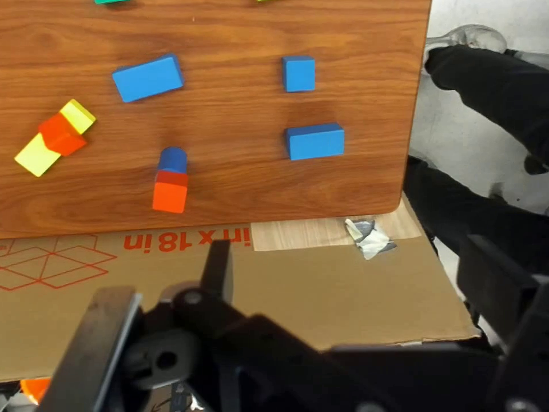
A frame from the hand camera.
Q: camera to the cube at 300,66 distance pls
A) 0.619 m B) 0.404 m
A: B
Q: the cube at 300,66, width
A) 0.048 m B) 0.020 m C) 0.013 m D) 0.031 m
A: D
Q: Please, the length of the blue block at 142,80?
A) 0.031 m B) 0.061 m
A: B
